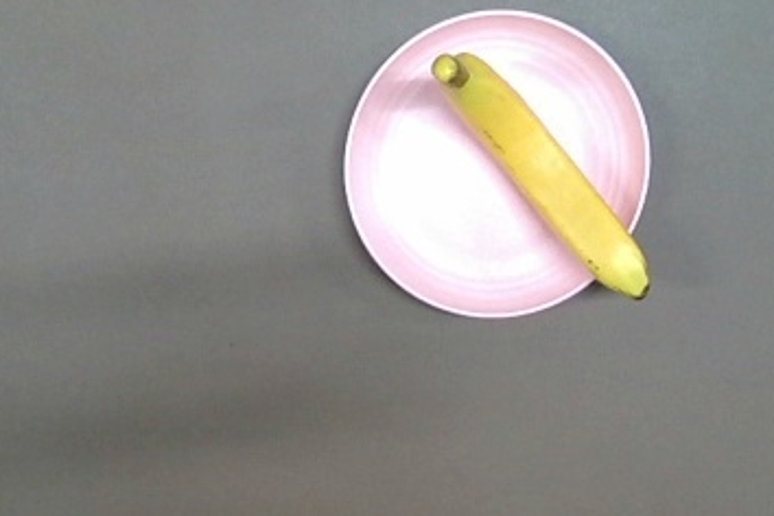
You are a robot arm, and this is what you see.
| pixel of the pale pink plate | x=440, y=217 |
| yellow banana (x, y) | x=541, y=171 |
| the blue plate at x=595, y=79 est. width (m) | Blue plate not found. |
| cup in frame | False. |
